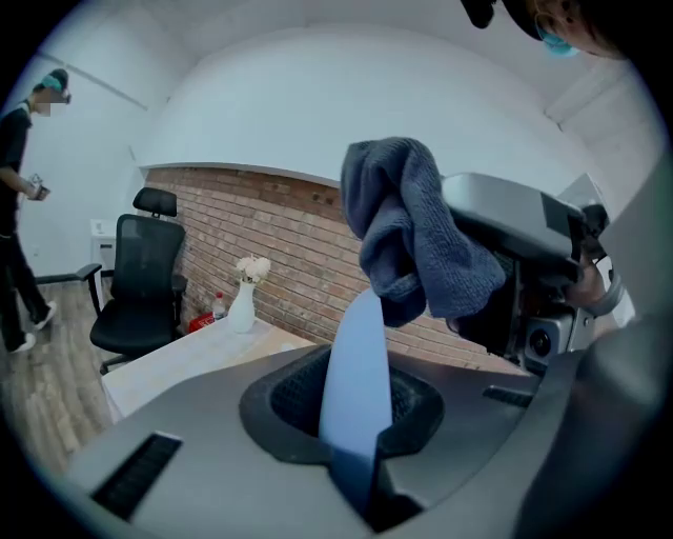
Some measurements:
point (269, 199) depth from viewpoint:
32.3 inches
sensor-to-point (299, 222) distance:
31.6 inches
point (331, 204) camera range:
30.4 inches
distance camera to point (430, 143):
21.3 inches
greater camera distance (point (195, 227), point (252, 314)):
Point (195, 227)
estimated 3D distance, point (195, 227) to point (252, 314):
36.6 inches
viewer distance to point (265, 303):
33.8 inches
